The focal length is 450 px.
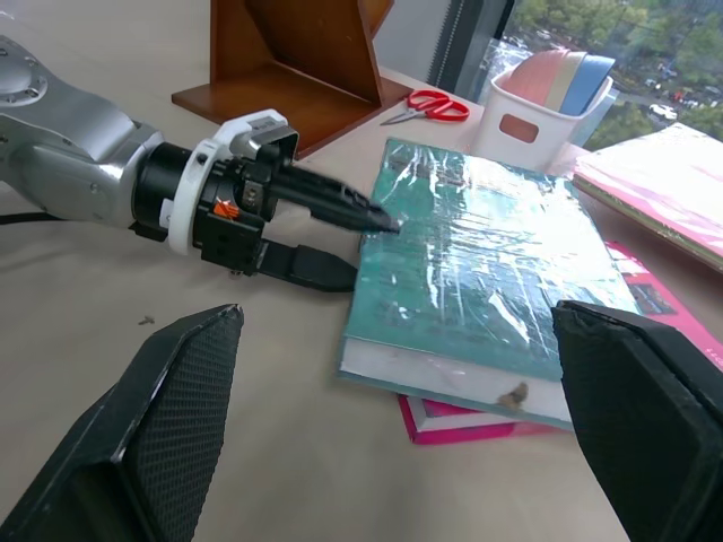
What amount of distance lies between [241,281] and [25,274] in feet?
0.389

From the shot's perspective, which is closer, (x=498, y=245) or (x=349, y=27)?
(x=498, y=245)

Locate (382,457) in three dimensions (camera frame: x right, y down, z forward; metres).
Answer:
(0.014, 0.093, 0.222)

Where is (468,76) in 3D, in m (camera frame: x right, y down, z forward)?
(0.219, -0.378, 0.854)

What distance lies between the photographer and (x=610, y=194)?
43.7 centimetres

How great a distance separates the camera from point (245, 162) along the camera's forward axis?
0.245m

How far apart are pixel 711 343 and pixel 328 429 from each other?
24.6 centimetres

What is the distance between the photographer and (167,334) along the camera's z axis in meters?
0.077

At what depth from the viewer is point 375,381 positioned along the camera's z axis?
0.736 feet

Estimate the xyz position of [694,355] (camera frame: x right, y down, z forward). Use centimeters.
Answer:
(5.2, 1.3, 6.8)

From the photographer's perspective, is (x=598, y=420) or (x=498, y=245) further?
(x=498, y=245)

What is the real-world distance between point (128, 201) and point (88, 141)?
0.034 metres

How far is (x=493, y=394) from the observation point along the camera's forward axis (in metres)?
0.225

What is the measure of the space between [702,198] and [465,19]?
566mm

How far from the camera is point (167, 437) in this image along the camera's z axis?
0.065 meters

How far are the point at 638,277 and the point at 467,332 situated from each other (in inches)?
7.16

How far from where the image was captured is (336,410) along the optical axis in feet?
0.769

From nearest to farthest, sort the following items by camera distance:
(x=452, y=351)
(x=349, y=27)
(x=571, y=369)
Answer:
(x=571, y=369), (x=452, y=351), (x=349, y=27)

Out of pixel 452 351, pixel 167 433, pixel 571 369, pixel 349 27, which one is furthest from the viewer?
pixel 349 27

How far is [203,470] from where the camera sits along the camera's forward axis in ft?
0.251

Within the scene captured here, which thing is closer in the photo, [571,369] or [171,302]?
[571,369]

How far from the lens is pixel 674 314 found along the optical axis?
292mm

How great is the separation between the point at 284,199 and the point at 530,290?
15.0cm
